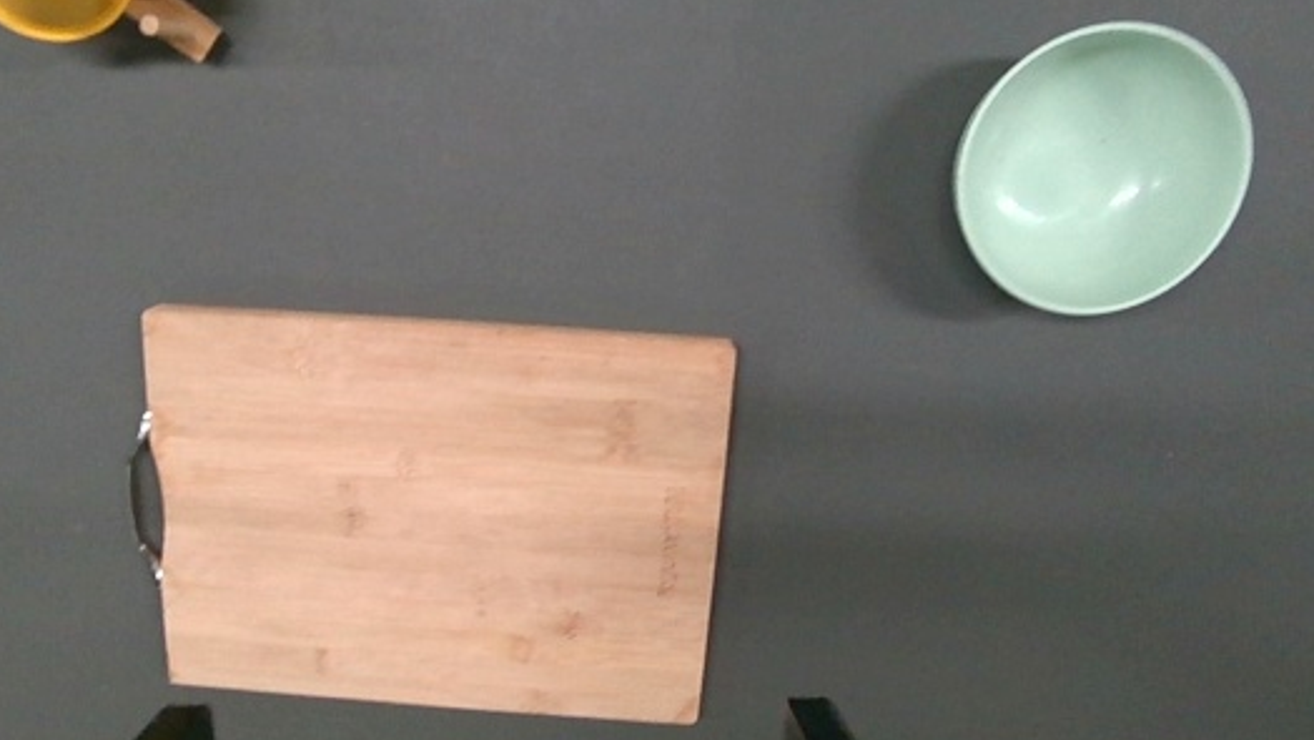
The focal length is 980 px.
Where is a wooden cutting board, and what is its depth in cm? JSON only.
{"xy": [420, 510], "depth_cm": 56.1}
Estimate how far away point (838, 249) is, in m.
0.520
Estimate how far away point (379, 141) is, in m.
0.519
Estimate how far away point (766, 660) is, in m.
0.586
